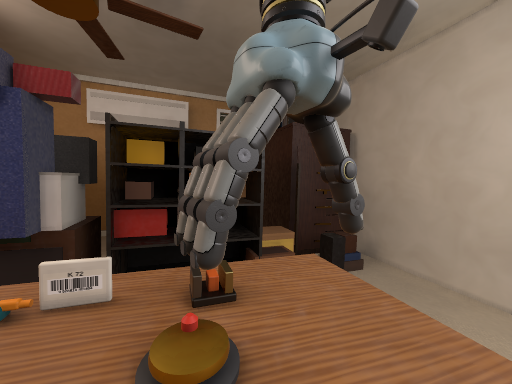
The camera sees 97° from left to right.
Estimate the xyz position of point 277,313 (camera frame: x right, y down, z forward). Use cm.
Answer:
(5.0, 28.3, 52.6)

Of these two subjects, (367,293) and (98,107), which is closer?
(367,293)

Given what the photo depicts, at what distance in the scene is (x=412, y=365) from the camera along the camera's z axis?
1.268 feet

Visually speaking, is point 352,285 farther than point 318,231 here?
No

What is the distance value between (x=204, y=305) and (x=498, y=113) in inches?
107.17

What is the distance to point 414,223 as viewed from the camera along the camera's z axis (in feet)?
8.37

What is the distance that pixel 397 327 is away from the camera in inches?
19.17

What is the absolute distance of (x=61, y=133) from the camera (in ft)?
11.69

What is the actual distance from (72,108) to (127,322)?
4.39m

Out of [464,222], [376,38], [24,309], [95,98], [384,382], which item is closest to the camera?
[376,38]

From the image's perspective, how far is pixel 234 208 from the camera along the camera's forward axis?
0.477 ft

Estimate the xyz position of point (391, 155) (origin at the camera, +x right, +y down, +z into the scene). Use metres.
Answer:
(1.700, -0.458, 2.827)

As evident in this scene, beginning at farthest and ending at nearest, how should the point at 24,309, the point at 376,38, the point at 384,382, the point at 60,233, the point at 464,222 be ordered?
1. the point at 464,222
2. the point at 60,233
3. the point at 24,309
4. the point at 384,382
5. the point at 376,38

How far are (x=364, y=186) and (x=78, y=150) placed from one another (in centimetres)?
333.9

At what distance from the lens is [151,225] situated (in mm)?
1935

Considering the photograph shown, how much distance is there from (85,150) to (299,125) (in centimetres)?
234.6

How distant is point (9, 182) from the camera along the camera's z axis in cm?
139.3

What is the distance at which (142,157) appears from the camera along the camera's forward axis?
201.3 centimetres

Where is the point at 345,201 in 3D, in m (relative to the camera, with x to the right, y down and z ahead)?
(0.099, 0.010, 0.248)

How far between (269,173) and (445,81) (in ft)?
7.66

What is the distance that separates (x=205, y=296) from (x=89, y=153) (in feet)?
6.60

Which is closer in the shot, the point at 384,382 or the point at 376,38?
the point at 376,38

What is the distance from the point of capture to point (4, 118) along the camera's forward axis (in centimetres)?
136.7
